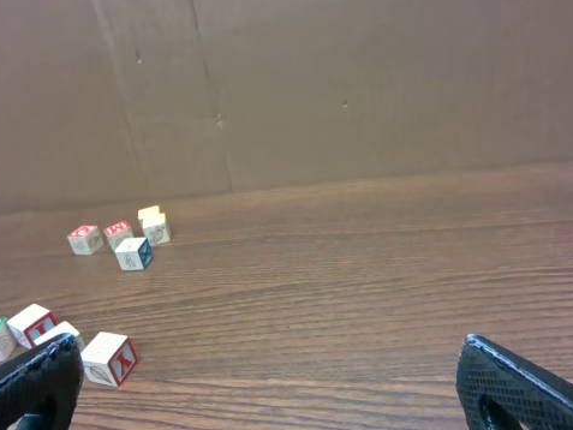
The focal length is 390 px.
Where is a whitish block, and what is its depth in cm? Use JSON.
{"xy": [108, 356], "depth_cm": 31.7}
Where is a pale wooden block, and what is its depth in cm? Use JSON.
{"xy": [132, 251], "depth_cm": 46.7}
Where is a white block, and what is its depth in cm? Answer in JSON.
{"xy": [34, 321], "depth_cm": 37.3}
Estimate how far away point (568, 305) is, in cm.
32.1
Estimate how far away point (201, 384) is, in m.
0.31
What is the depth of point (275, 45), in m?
0.54
